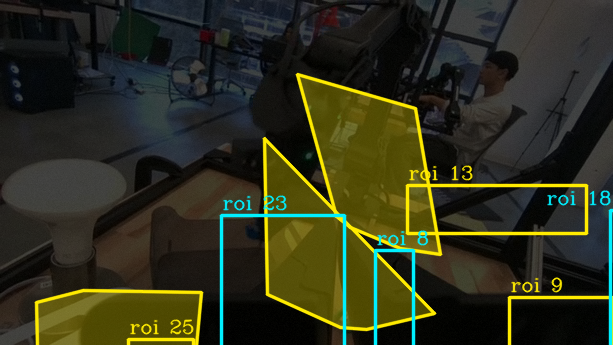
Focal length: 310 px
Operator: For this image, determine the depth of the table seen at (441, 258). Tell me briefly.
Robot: Close to 0.64 metres.
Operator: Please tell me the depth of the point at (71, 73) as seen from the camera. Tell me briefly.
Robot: About 3.02 metres.
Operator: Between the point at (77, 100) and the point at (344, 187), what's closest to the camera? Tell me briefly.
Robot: The point at (344, 187).
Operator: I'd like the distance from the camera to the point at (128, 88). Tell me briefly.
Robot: The point at (128, 88) sits about 4.00 metres away.
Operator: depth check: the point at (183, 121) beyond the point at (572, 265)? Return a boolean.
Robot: True
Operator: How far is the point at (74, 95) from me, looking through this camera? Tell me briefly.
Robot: It's about 3.15 metres away.
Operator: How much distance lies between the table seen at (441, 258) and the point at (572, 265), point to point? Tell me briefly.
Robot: It comes to 0.33 metres.
